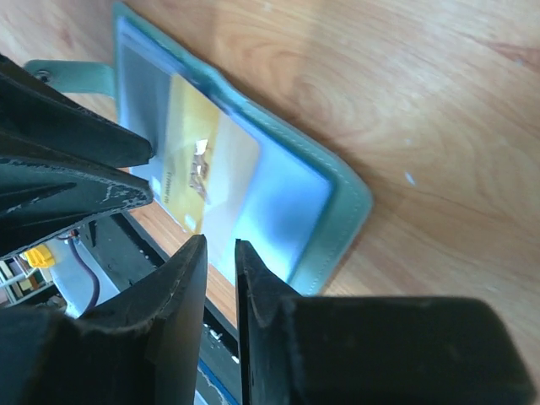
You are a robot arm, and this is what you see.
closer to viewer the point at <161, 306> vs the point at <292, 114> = point at <161, 306>
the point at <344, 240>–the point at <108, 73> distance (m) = 0.167
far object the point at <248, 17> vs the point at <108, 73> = point at <108, 73>
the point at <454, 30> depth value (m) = 0.087
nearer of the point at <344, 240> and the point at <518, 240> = point at <518, 240>
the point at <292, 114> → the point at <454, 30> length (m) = 0.055
